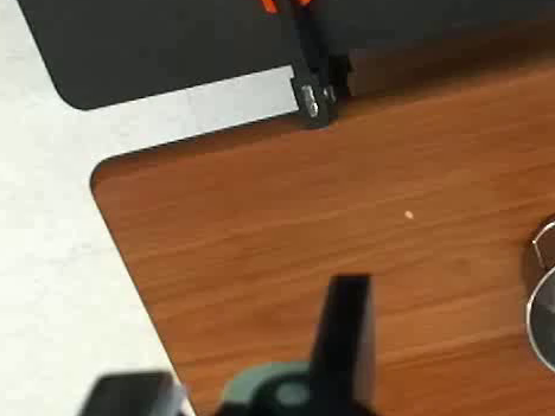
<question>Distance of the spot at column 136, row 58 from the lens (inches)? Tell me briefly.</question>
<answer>The spot at column 136, row 58 lies at roughly 22.2 inches from the camera.</answer>
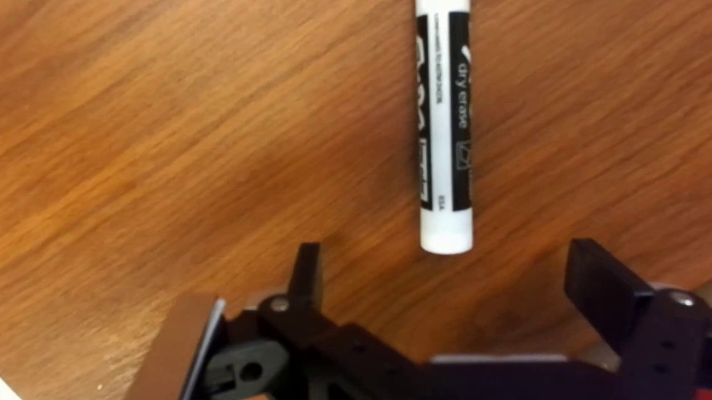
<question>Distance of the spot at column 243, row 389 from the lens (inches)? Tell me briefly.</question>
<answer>The spot at column 243, row 389 lies at roughly 4.5 inches from the camera.</answer>
